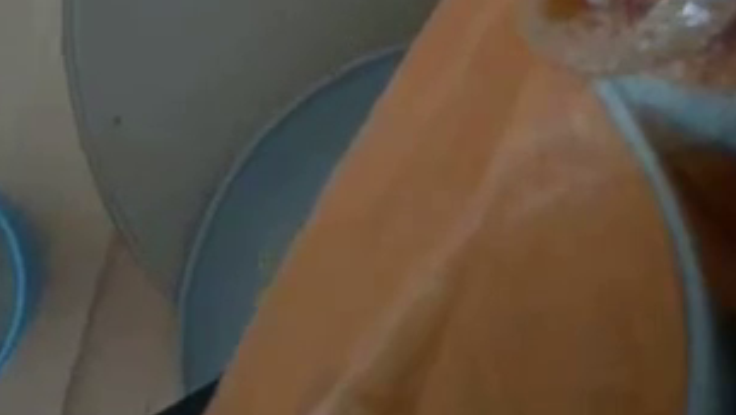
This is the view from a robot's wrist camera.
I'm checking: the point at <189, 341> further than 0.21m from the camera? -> Yes.
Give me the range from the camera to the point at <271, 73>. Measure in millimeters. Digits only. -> 356
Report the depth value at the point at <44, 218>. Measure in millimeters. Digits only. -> 336
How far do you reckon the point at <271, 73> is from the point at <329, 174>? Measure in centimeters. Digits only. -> 5.2
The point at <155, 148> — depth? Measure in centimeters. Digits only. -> 34.5
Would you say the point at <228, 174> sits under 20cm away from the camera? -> No.
